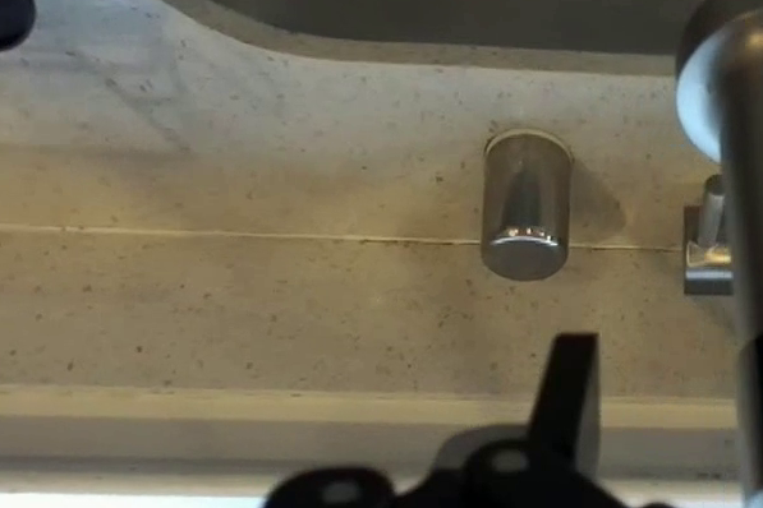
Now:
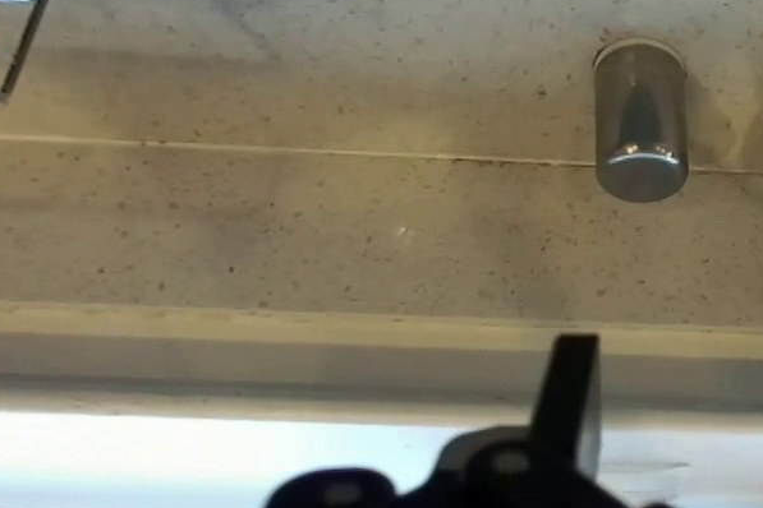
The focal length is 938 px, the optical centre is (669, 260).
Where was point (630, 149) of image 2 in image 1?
[511, 232]
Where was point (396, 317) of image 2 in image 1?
[296, 392]
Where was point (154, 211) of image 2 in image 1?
[68, 294]
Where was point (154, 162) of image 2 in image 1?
[71, 247]
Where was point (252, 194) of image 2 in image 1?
[164, 276]
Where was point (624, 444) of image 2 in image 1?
out of view
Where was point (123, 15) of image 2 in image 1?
[38, 113]
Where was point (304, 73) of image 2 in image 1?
[213, 163]
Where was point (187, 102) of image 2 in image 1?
[103, 191]
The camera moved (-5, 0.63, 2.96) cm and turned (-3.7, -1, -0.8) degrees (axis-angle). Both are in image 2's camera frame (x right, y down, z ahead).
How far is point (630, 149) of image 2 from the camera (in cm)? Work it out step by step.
In image 1: (511, 232)
Lens distortion: small
Corrected for the turn = (511, 232) rotated by (3.7, 1, 0.8) degrees = (528, 169)
Parallax in x = 528 - 630 = -102 px
Pixels from centre = 528 - 669 = -141 px
Depth = (focal length * move right - pixels from centre * move ahead) / parallax = (938 * (-5) - (-141) * 2.96) / (-102) = (-4690 - (-417.36)) / (-102) = -4272.64 / (-102) = 41.9 cm
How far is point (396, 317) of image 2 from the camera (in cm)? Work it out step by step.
In image 1: (296, 392)
Lens distortion: small
Corrected for the turn = (296, 392) rotated by (3.7, 1, 0.8) degrees = (316, 325)
Parallax in x = 316 - 396 = -80 px
Pixels from centre = 316 - 669 = -353 px
Depth = (focal length * move right - pixels from centre * move ahead) / parallax = (938 * (-5) - (-353) * 2.96) / (-80) = (-4690 - (-1044.88)) / (-80) = -3645.12 / (-80) = 45.6 cm
